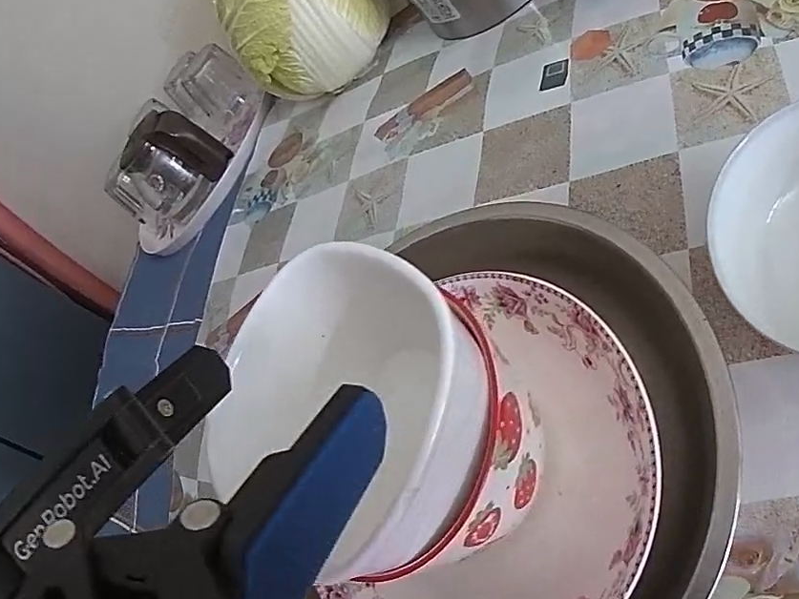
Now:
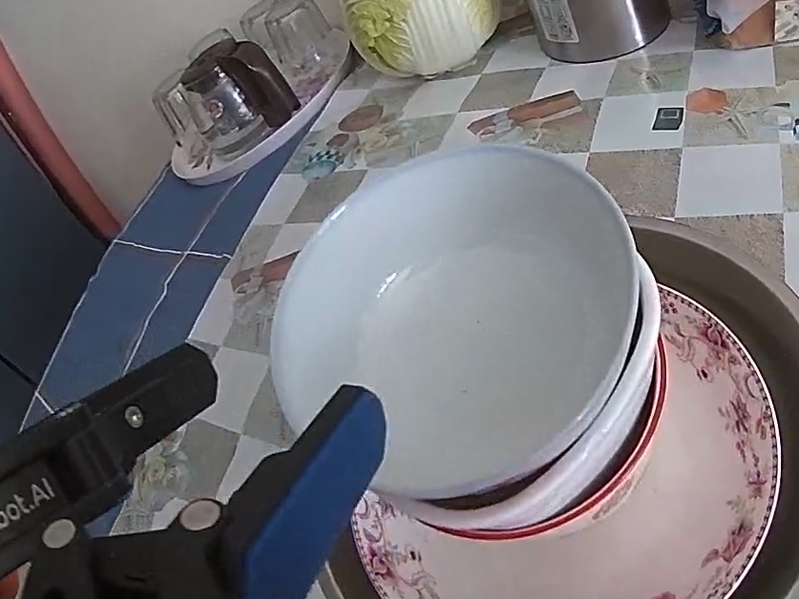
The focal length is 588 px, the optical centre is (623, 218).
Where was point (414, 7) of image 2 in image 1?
[295, 32]
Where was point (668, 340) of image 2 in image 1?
[550, 332]
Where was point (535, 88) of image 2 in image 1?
[430, 75]
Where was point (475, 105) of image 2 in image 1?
[380, 108]
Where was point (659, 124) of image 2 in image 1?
[545, 83]
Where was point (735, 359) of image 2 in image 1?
[606, 345]
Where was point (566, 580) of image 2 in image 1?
[499, 589]
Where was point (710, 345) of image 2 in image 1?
[584, 332]
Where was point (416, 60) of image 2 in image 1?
[316, 80]
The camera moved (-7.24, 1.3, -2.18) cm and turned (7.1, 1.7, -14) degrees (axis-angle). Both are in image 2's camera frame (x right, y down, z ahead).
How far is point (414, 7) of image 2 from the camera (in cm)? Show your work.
In image 1: (295, 32)
Lens distortion: too large to triangulate
Estimated depth ≈ 46.3 cm
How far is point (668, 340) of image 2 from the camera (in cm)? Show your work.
In image 1: (550, 332)
Lens distortion: small
Without the rotation = (550, 332) rotated by (-7.1, -1.7, 14) degrees = (494, 386)
Shift in x = 494 - 668 = -174 px
Pixels from centre = 494 - 623 = -129 px
Depth = (focal length * move right - pixels from centre * move ahead) / shift = (588 * (-7.24) - (-129) * (-2.18)) / (-174) = (-4257.12 - 281.22) / (-174) = -4538.34 / (-174) = 26.1 cm
